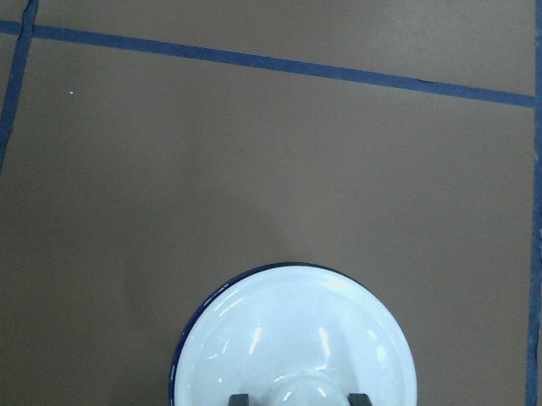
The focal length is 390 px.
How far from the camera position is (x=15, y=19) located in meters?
0.290

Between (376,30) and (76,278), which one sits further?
(376,30)

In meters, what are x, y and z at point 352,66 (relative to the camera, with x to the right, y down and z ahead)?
(0.063, -0.107, 0.304)

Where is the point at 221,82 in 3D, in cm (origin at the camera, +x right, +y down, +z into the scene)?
(-3.7, -9.2, 29.5)

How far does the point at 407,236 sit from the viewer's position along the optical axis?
293 millimetres

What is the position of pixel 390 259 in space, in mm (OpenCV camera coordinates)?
(88, 40, 290)

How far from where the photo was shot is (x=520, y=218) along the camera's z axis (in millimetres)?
300

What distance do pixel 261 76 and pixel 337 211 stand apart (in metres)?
0.117

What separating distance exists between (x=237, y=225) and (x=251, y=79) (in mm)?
111

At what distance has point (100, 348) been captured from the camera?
270mm

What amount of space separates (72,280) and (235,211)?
0.122m

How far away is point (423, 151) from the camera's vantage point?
0.300 meters

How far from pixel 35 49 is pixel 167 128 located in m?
0.114

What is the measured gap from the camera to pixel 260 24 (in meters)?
0.302

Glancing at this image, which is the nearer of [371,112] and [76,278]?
[76,278]

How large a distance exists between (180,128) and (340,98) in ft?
0.401

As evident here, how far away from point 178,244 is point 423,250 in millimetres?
180

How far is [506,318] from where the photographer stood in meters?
0.291

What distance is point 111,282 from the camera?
0.275 m

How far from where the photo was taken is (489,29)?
0.315 metres
